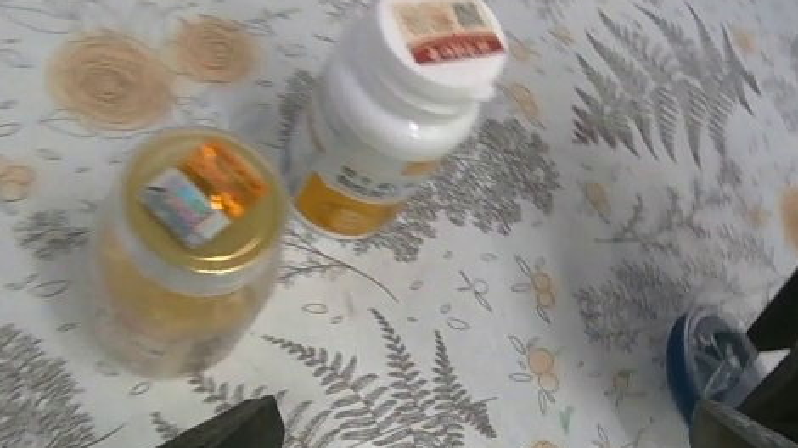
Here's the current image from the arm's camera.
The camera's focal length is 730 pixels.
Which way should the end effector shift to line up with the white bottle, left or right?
Left
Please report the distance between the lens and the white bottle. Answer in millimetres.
Roughly 199mm
